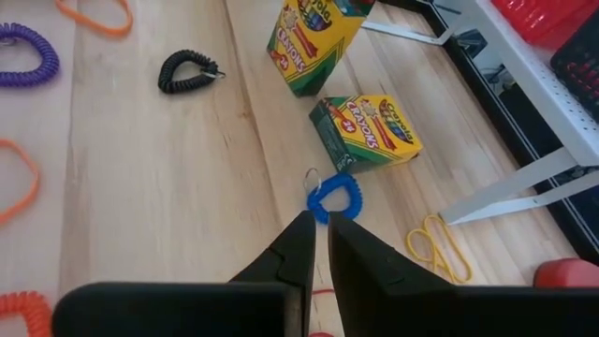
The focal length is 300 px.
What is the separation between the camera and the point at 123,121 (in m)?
0.224

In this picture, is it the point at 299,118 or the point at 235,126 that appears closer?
the point at 235,126

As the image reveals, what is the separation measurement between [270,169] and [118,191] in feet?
0.366

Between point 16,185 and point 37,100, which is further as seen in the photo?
point 37,100

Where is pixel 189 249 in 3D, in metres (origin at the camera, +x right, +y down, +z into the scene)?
(-0.071, 0.051, 0.199)

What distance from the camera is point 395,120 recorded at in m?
0.317

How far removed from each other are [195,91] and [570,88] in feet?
1.004

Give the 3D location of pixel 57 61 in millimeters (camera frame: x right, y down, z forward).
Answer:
(-177, -82, 221)

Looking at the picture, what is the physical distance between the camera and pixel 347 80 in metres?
0.364

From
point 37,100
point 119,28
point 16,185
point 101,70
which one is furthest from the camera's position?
point 119,28

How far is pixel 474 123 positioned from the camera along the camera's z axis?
43.9cm

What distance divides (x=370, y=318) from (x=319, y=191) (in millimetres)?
185

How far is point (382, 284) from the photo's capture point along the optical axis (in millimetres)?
60

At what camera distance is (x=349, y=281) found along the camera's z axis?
83mm

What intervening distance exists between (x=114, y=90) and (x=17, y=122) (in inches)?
2.50

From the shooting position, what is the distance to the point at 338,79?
35.8 centimetres

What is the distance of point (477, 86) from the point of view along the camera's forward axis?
0.482 metres

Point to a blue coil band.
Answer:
[336, 198]
